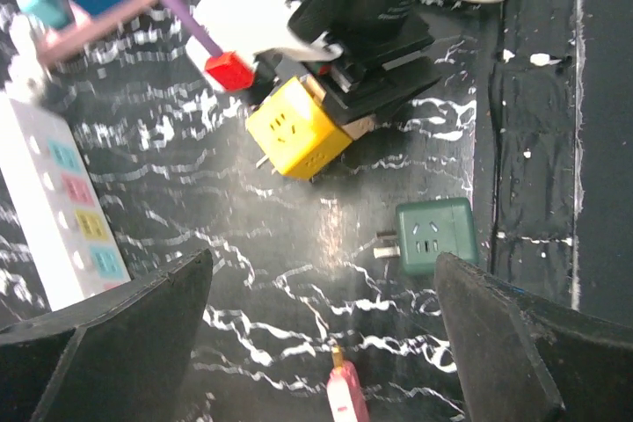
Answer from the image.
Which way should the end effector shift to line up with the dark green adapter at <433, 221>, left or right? I'd say right.
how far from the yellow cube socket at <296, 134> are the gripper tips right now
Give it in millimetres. 183 mm.
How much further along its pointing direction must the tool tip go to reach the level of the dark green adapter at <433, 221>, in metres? About 0.100 m, forward only.
